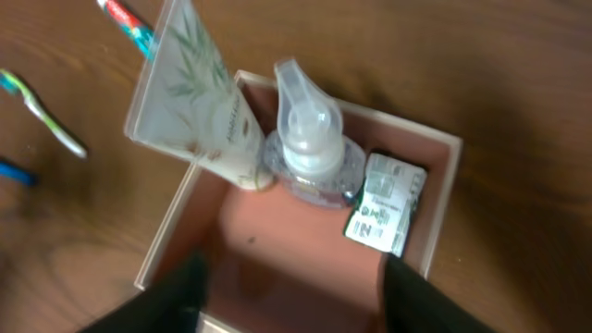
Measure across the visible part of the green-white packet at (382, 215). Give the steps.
True size ≈ 8.5 cm
Opposite edges: (372, 247), (400, 160)
Size in the image = sqrt((400 - 372)^2 + (247 - 160)^2) = 91 px
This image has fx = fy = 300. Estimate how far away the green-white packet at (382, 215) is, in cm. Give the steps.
Depth = focal length * true size / size in the image = 300 * 8.5 / 91 = 28.0 cm
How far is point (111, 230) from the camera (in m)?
0.334
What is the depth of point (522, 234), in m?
0.284
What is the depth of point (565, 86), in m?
0.317
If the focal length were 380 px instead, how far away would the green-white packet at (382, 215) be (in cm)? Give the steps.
Depth = focal length * true size / size in the image = 380 * 8.5 / 91 = 35.5 cm
